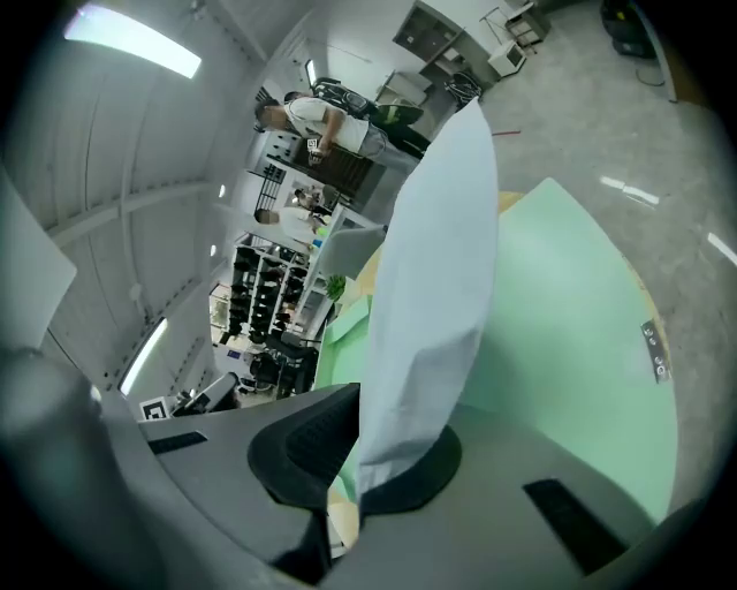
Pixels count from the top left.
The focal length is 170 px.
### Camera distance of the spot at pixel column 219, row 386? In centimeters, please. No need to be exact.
22 cm

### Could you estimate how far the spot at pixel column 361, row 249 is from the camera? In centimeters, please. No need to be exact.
87 cm

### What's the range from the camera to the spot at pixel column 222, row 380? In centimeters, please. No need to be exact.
23 cm

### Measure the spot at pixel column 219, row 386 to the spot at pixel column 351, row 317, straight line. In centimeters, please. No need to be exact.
27 cm

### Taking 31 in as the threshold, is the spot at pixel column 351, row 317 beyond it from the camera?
No

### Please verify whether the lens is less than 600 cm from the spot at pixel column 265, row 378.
Yes

